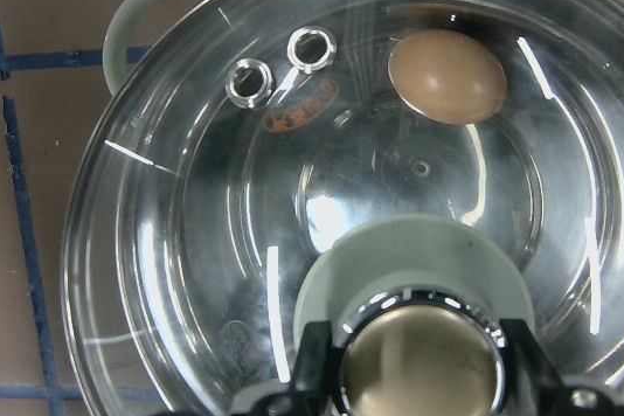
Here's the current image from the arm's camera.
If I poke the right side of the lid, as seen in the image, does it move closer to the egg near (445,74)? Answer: no
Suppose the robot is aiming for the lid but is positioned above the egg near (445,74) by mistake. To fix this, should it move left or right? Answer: left
